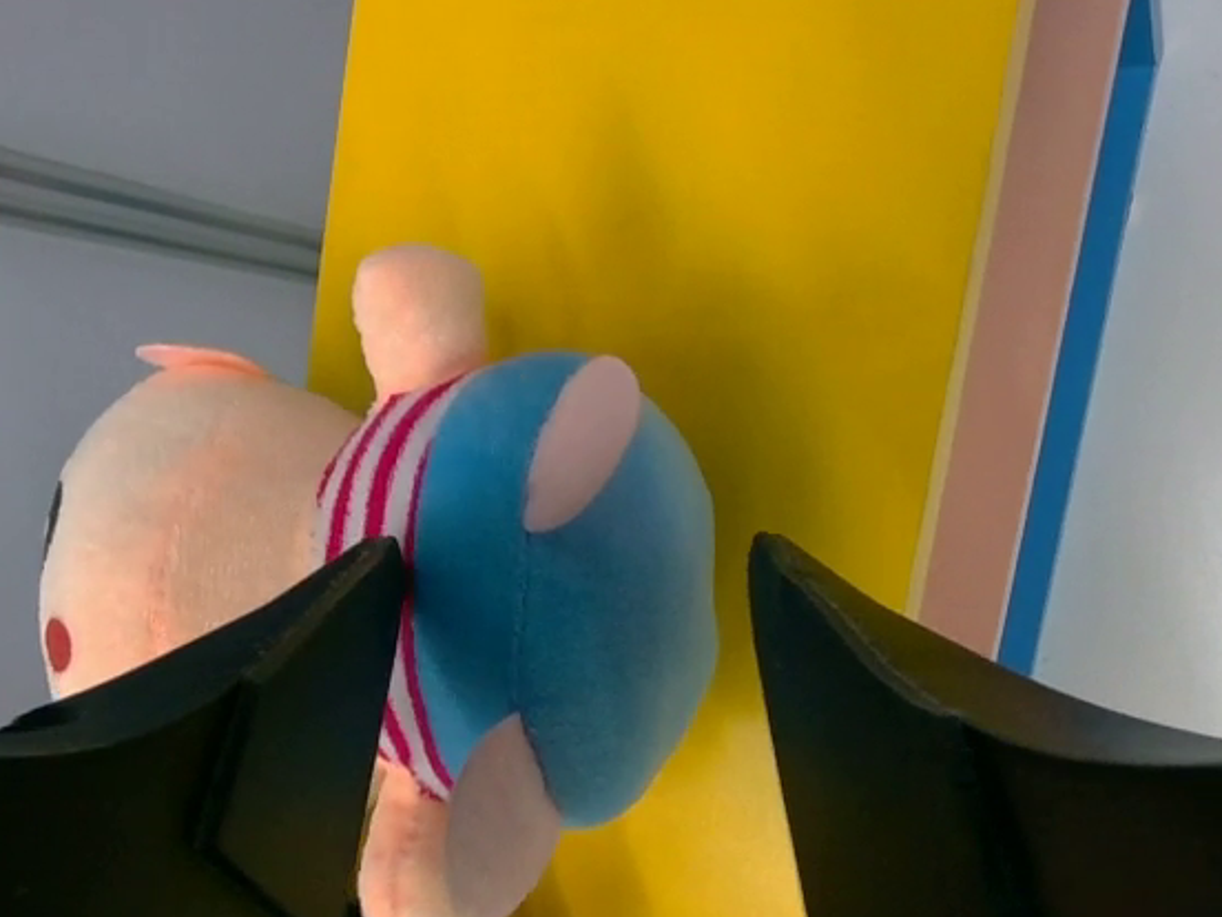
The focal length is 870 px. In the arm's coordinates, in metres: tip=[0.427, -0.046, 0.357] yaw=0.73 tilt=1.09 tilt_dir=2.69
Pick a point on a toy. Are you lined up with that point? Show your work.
Toy: at (539, 495)
Going straight down, the gripper lands at: (572, 557)
Gap right in the image ≈ 0.004 m
Gap up in the image ≈ 0.011 m
Image right, in the arm's axes = (cos(yaw), sin(yaw)) = (cos(0.73), sin(0.73)) = (0.745, 0.667)
Image up, in the arm's axes = (-sin(yaw), cos(yaw)) = (-0.667, 0.745)
Move = gap right × image right + gap up × image up = 0.004 × (0.745, 0.667) + 0.011 × (-0.667, 0.745) = (-0.004, 0.011) m
New position = tip + move = (0.427, -0.046) + (-0.004, 0.011) = (0.423, -0.035) m
Length of the move = √((-0.004)² + 0.011²) = 0.012 m
Lined up (within 0.02 m)? 0.012 < 0.02, so yes
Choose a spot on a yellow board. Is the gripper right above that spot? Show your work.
Yellow board: at (705, 140)
Going straight down, the gripper lands at: (572, 557)
Gap right in the image ≈ -0.001 m
Gap up in the image ≈ 0.095 m
Image right, in the arm's axes = (cos(yaw), sin(yaw)) = (cos(0.73), sin(0.73)) = (0.745, 0.667)
Image up, in the arm's axes = (-sin(yaw), cos(yaw)) = (-0.667, 0.745)
Move = gap right × image right + gap up × image up = -0.001 × (0.745, 0.667) + 0.095 × (-0.667, 0.745) = (-0.064, 0.070) m
New position = tip + move = (0.427, -0.046) + (-0.064, 0.070) = (0.363, 0.024) m
Length of the move = √((-0.064)² + 0.070²) = 0.095 m
Lined up (within 0.02 m)? 0.095 ≥ 0.02, so no
